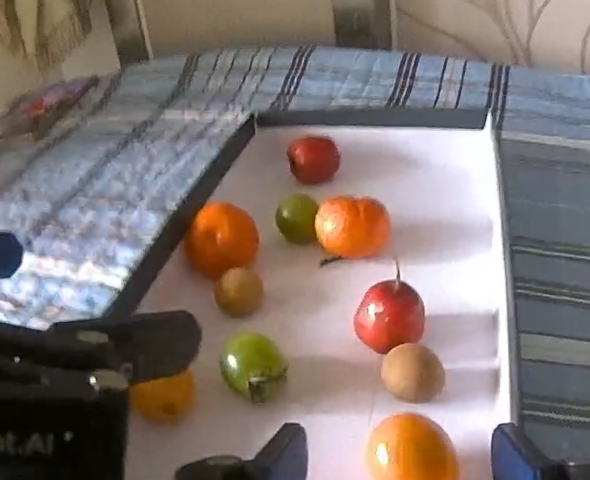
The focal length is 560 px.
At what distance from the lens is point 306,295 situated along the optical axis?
0.968 ft

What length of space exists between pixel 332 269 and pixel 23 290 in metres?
0.213

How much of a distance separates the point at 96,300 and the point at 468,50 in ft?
1.722

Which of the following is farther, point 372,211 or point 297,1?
point 297,1

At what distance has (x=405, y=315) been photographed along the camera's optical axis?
237 millimetres

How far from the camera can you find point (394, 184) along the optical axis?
1.213ft

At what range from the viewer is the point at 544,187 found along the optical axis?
35.1cm

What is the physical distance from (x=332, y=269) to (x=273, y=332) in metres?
0.053

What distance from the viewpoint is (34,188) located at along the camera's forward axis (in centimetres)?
48.0

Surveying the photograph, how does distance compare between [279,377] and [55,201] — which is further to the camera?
[55,201]

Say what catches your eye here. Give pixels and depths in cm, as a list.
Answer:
- orange fruit [410,457]: 17.4 cm

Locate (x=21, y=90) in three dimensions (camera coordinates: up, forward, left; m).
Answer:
(0.231, 0.774, 0.421)

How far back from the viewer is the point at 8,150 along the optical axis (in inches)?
22.51

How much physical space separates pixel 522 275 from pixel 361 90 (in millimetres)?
281

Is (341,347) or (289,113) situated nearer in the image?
(341,347)

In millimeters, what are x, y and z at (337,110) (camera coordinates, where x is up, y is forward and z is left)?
(91, 396, -28)

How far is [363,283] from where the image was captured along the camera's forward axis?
295mm

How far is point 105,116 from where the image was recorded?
22.92 inches
